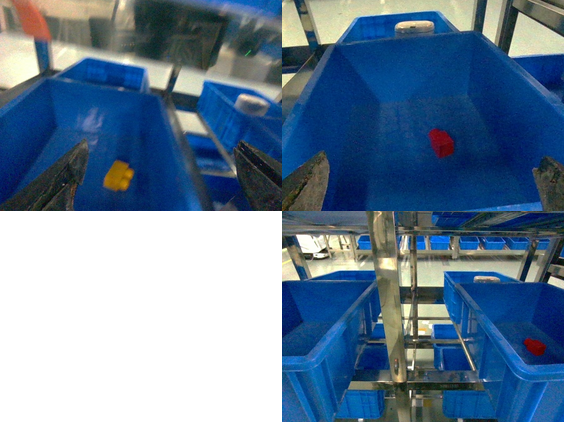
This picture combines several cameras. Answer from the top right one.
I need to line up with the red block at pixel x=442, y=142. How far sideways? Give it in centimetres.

Maybe 4.8 cm to the right.

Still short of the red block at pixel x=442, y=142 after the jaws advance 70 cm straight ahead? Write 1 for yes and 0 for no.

0

